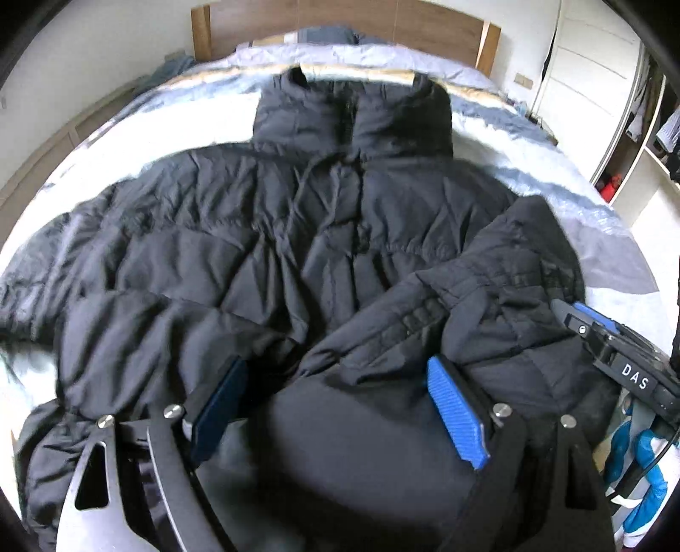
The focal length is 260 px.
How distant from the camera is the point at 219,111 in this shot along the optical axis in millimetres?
456

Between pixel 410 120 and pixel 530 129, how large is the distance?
817 mm

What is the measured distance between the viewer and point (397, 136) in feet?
0.900

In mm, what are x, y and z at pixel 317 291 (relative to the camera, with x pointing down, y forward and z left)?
(3, 186, 14)

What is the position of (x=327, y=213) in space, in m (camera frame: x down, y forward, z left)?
(-0.065, 0.225, 0.008)

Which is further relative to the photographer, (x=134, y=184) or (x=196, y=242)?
(x=134, y=184)

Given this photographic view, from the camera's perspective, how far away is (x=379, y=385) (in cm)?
10.9

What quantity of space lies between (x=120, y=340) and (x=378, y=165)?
0.278m

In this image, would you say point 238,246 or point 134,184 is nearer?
point 238,246

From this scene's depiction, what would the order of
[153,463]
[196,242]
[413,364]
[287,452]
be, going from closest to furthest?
[153,463]
[287,452]
[413,364]
[196,242]

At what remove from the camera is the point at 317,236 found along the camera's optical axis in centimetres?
21.5

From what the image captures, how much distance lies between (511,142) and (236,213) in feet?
2.262

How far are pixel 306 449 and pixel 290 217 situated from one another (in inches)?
7.09

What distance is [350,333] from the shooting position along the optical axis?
0.389 ft

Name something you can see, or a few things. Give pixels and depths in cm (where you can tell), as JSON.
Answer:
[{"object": "wooden headboard", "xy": [340, 21]}, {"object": "large black puffer jacket", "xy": [264, 237], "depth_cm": 20.8}]

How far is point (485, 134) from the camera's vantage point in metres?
0.475

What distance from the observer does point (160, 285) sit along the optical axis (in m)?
0.161

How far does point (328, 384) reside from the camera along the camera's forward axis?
108 mm
